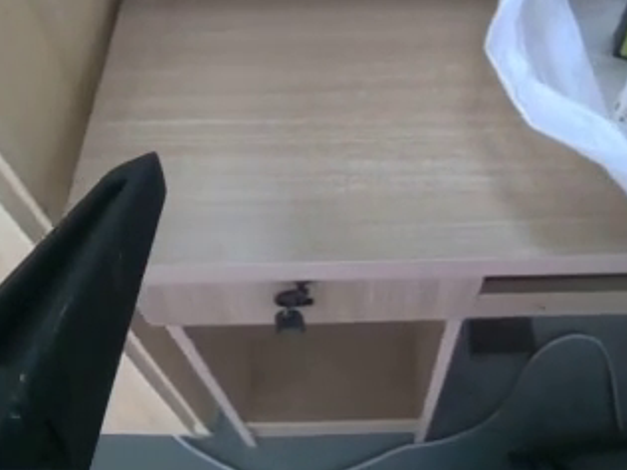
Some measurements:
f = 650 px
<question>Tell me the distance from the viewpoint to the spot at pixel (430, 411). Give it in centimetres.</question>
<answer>93.2</answer>
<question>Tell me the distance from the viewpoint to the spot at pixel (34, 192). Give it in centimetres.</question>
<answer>51.2</answer>
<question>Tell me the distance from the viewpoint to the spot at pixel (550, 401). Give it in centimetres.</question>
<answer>111.1</answer>
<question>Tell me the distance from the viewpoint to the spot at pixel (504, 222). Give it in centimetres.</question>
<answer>47.7</answer>
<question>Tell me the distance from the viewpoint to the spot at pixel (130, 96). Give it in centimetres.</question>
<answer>55.9</answer>
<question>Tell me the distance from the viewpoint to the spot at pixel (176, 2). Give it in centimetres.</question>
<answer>61.8</answer>
